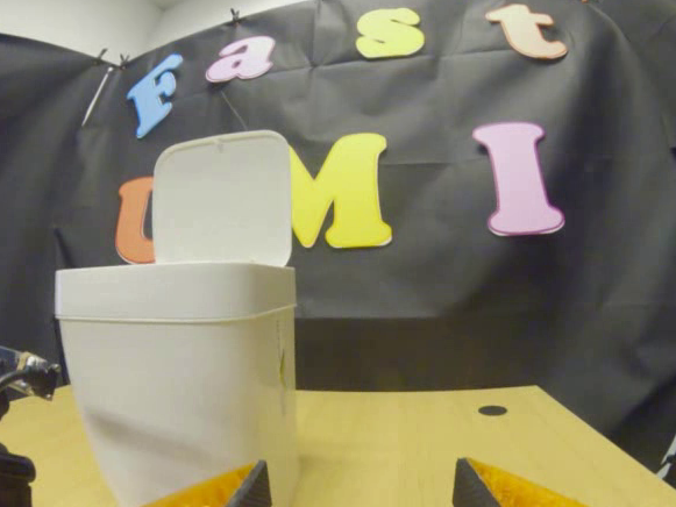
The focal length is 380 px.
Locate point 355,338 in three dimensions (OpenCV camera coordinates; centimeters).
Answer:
(3.8, 21.6, 80.5)

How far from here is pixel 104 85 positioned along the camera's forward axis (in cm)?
122.8

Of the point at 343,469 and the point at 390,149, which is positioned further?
the point at 390,149

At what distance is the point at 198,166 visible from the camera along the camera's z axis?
1.482 feet

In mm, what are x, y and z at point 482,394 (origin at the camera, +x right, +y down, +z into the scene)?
(300, 327, 673)

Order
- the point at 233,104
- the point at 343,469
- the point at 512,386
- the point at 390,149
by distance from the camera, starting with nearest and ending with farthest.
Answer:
the point at 343,469 → the point at 512,386 → the point at 390,149 → the point at 233,104

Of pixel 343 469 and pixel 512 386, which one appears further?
pixel 512 386

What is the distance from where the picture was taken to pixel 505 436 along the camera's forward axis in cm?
45.5

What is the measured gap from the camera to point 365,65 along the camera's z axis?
91.0cm

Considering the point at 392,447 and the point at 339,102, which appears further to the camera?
the point at 339,102

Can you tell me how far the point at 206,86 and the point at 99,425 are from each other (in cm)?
115.0

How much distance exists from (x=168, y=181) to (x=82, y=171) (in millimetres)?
1043

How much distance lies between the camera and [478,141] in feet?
2.556

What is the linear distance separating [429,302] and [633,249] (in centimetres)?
49.5

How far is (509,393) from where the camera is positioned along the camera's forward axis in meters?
0.661

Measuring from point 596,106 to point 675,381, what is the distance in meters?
0.780

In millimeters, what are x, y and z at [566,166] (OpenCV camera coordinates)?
(500, -242, 700)

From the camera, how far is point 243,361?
261mm

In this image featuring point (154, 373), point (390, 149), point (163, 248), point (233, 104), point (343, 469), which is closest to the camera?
point (154, 373)

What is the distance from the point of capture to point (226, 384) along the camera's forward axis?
9.77 inches

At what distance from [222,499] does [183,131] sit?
1166mm

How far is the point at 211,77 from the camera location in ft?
3.464

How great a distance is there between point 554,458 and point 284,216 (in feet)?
1.638
